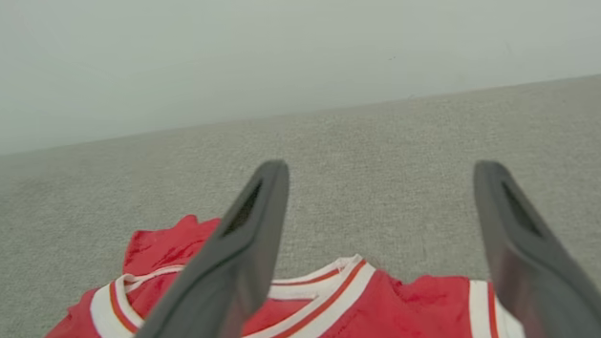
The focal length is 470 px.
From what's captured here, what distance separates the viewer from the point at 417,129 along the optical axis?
414 millimetres

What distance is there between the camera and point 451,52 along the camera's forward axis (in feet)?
2.003

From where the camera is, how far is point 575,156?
0.327 m

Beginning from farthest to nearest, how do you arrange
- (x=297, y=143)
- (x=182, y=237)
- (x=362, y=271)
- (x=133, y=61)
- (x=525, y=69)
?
(x=133, y=61) > (x=525, y=69) > (x=297, y=143) > (x=182, y=237) > (x=362, y=271)

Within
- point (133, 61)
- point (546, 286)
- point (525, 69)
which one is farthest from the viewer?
point (133, 61)

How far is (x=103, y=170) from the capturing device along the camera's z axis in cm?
49.2

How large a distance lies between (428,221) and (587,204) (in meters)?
0.107

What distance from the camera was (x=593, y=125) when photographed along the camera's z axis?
1.169 feet

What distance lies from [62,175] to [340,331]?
38.3 cm

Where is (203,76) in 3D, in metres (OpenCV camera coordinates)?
(-0.138, -0.135, 0.700)

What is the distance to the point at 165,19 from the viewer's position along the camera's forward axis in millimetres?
658

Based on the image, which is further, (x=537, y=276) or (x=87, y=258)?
(x=87, y=258)

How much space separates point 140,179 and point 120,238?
0.273 ft

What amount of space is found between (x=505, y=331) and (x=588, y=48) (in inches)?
20.30

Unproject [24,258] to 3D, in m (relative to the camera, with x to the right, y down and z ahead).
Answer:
(-0.211, 0.068, 0.393)

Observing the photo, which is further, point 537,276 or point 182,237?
point 182,237

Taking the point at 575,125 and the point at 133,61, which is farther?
the point at 133,61

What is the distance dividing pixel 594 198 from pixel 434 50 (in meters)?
0.374

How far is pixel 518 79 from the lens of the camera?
0.615m

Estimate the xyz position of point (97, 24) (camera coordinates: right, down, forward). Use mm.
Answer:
(-277, -201, 679)

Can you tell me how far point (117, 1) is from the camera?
65.6cm

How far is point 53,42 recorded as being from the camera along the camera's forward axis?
0.708 meters

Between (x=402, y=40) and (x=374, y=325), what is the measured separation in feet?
1.540
